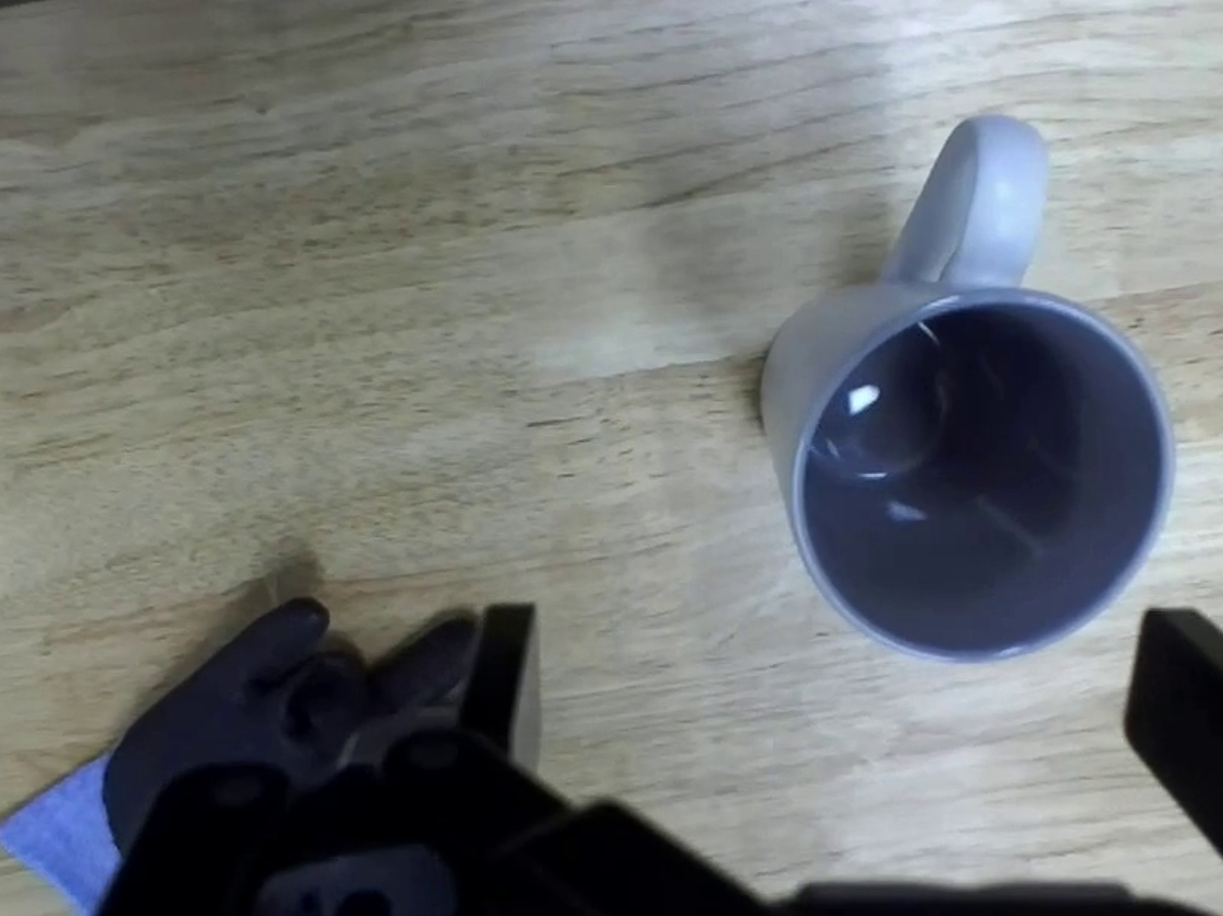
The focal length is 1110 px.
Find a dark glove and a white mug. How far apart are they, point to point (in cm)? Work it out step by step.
Dark glove: at (189, 734), depth: about 38.1 cm
White mug: at (977, 494), depth: about 32.3 cm
Offset in the image plane: about 26.6 cm
Depth offset = 38.1 - 32.3 = 5.8 cm
Distance = sqrt(offset in the image plane^2 + depth offset^2) = sqrt(26.6^2 + 5.8^2) = 27.2 cm
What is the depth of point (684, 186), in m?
0.347
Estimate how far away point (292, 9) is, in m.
0.333
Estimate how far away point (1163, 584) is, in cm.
38.4
